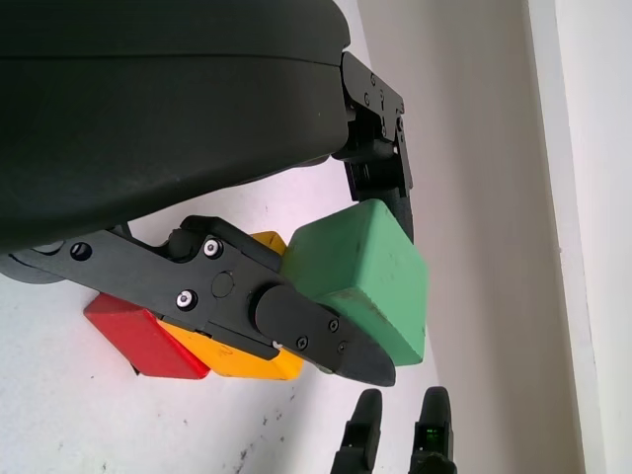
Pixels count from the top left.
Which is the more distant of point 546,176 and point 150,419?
Point 546,176.
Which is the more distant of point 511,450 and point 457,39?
Point 511,450.
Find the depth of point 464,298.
Depth: 62.4 cm.
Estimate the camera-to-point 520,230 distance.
It's 56.0 cm away.
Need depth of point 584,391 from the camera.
I'd say 58.5 cm.
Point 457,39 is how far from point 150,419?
~55.4 cm
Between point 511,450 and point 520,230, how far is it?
They're about 40.6 cm apart.
